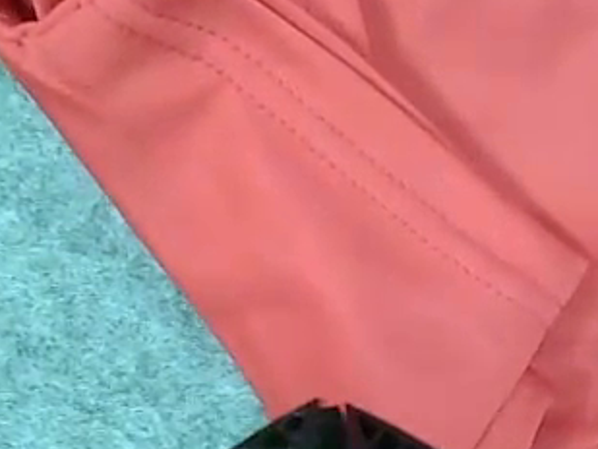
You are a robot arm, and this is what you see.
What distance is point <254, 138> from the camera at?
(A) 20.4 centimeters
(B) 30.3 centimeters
(A)
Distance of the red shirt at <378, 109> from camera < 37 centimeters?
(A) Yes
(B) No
(A)
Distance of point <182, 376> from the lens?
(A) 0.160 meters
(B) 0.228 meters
(B)
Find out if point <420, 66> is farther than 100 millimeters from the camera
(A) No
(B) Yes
(B)
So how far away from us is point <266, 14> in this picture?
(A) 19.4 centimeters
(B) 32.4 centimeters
(A)
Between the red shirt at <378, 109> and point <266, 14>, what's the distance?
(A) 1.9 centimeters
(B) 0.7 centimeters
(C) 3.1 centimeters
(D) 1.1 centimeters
(C)
